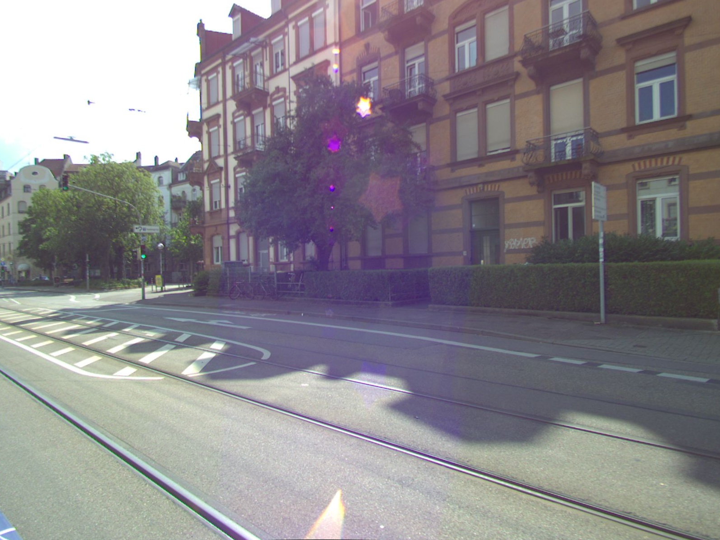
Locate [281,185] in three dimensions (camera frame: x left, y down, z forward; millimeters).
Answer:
(2889, -3033, 16375)

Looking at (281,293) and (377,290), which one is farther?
(281,293)

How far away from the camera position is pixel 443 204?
1941 centimetres

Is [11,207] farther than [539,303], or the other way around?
[11,207]

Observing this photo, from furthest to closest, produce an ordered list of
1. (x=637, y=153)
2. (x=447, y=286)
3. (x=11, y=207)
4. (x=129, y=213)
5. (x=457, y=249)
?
(x=11, y=207)
(x=129, y=213)
(x=457, y=249)
(x=637, y=153)
(x=447, y=286)

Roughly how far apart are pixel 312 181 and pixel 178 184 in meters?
61.2

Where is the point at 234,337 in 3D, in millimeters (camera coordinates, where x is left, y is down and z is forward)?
(2795, 1464, 9828)

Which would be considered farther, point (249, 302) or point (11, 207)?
point (11, 207)

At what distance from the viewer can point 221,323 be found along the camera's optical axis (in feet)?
41.8

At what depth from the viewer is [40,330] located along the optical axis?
38.9ft

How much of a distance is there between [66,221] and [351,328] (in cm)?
4131

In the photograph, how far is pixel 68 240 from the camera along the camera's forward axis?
40995 millimetres

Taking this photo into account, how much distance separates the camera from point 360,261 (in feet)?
73.4

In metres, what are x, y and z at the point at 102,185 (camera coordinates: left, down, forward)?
(27.74, -8.88, 46.38)

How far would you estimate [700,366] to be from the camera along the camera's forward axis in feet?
21.4

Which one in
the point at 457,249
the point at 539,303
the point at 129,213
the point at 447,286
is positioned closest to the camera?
the point at 539,303

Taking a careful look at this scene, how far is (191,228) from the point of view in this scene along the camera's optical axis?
31.2 m

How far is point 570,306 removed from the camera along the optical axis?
1101cm

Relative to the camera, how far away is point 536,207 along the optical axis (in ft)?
55.7

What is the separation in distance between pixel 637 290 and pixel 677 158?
6.74 metres

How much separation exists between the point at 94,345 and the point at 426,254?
1386 centimetres

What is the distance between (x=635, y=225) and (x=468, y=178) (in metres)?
6.08

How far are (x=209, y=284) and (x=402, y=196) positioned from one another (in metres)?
13.0
